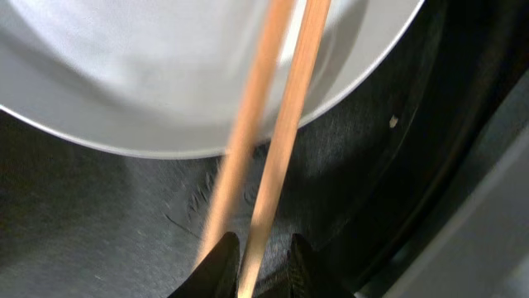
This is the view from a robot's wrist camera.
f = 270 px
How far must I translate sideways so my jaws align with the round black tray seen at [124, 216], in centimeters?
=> left 6.6
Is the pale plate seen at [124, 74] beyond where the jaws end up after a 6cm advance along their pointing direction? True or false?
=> False
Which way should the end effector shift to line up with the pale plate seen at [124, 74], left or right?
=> left
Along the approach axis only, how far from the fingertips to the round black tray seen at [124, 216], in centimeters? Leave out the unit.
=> 3.1
